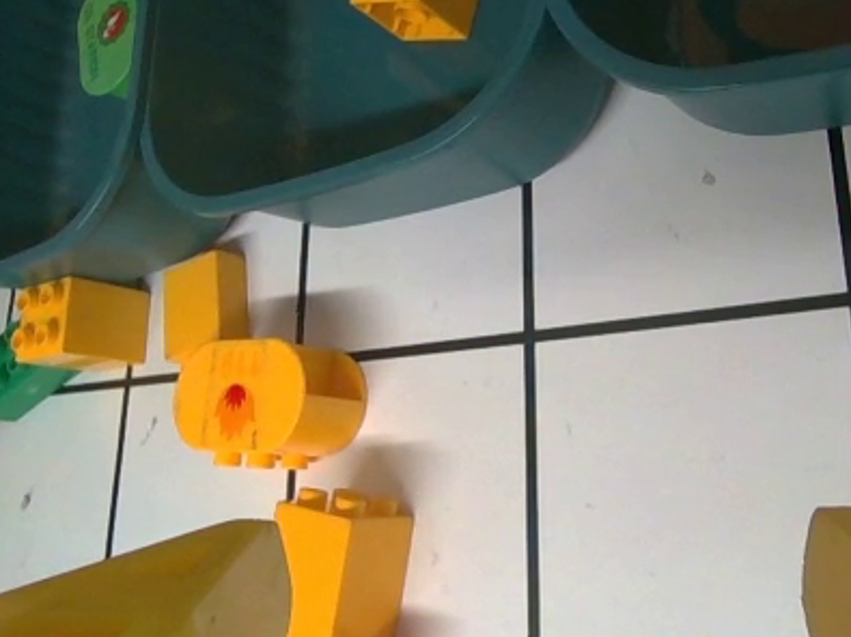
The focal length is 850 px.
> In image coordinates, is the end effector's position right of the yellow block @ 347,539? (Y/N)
Y
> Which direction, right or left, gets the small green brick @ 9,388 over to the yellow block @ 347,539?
right
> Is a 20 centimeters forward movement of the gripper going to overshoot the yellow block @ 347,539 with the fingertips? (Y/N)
Y
